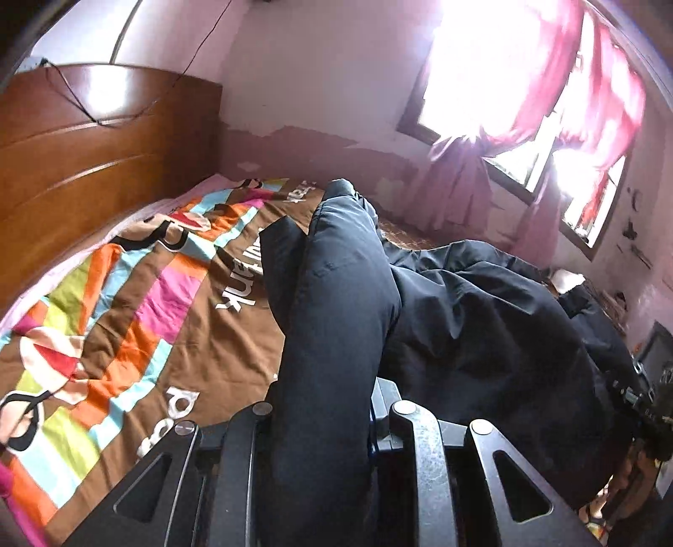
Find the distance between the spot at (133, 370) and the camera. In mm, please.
311mm

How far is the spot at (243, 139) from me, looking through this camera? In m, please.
1.148m

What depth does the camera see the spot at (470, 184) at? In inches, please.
43.0in

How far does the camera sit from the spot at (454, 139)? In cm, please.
102.9cm

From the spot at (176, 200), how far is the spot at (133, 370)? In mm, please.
766mm

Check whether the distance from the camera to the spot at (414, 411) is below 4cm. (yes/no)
no

